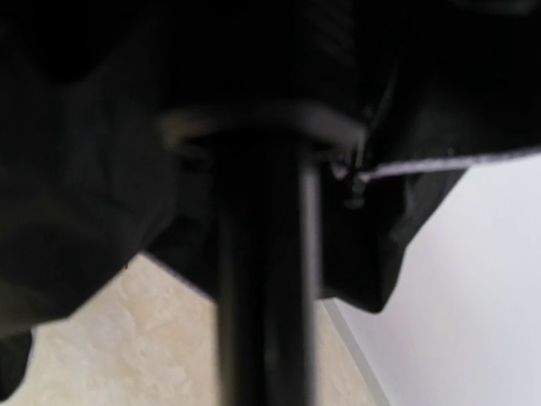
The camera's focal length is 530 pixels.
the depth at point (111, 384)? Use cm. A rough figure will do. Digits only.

36

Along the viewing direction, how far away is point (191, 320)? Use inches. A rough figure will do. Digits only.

17

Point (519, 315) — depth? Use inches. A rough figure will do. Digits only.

18

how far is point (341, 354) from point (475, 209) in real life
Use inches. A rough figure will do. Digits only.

8

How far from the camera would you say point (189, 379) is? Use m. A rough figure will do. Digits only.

0.40

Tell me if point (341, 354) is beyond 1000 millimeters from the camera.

No

